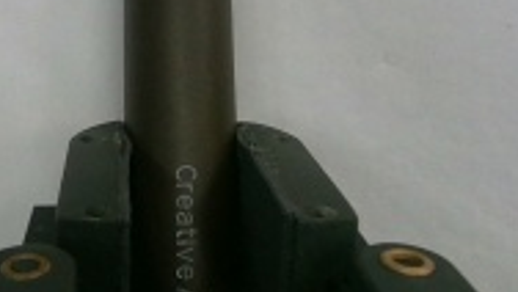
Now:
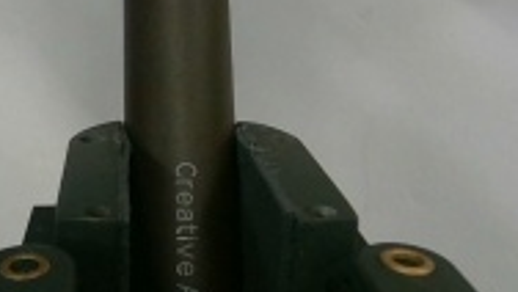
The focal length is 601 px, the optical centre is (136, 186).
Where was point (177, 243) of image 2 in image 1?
moved
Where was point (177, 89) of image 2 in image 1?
moved
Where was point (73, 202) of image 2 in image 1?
on the gripper
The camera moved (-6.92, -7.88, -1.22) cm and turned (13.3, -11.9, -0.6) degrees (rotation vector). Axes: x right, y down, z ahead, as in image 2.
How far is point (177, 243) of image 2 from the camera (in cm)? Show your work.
In image 1: it moved, so can't triangulate
Estimated depth ~ 9.0 cm
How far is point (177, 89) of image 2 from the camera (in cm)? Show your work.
In image 1: it moved, so can't triangulate
Estimated depth ~ 9.0 cm
